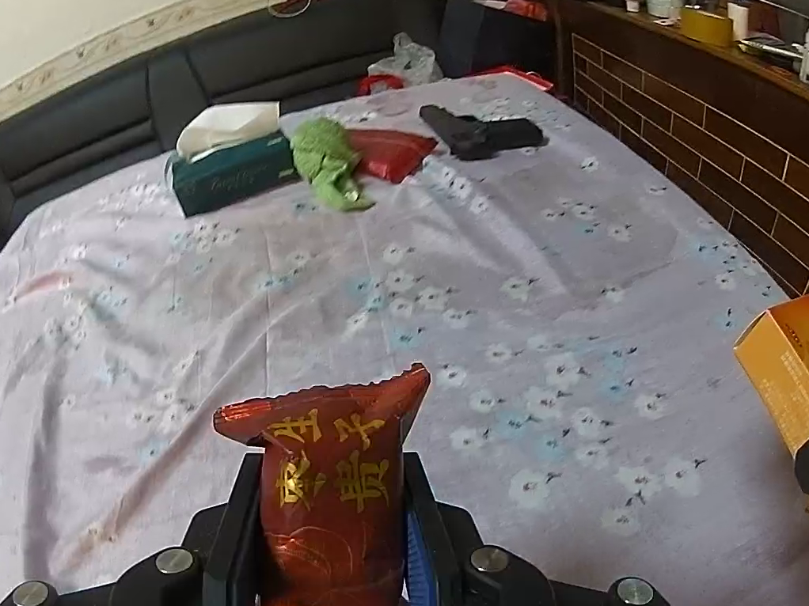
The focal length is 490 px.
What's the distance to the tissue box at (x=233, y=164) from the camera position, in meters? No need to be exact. about 0.51 m
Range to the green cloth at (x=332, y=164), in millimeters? about 483 mm
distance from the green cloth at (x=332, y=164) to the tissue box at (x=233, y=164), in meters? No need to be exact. about 0.11 m
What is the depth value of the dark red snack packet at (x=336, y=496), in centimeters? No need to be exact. about 9 cm
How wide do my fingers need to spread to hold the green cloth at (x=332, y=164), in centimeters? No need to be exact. about 7 cm
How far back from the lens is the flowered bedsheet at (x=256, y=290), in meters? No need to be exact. about 0.41 m
